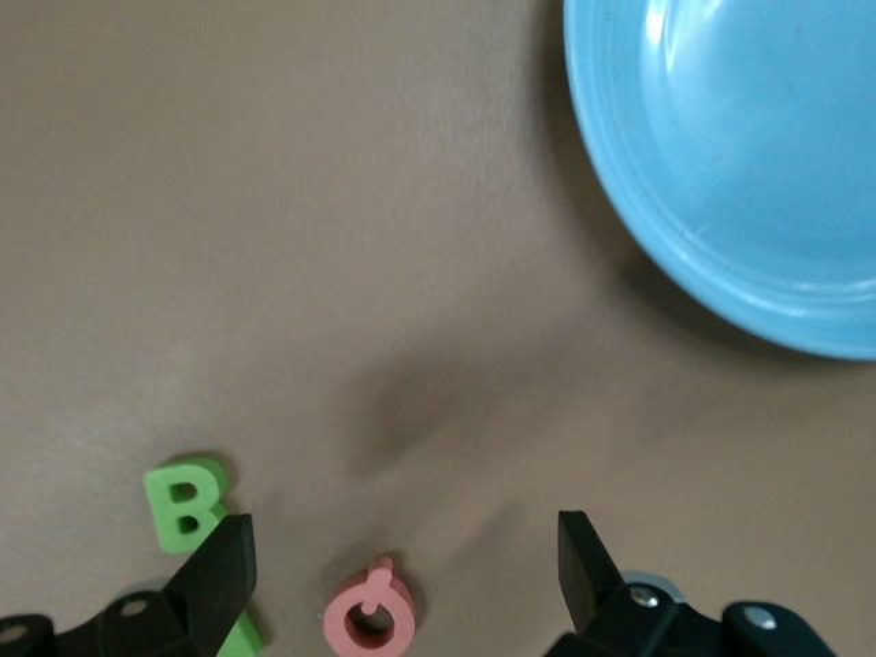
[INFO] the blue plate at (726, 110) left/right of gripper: right
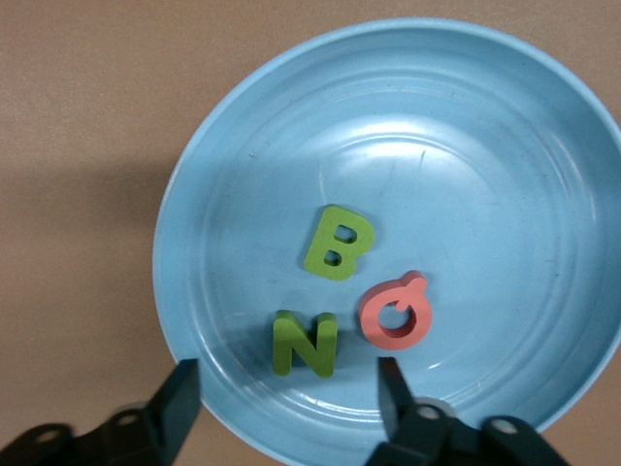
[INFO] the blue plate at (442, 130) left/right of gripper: right
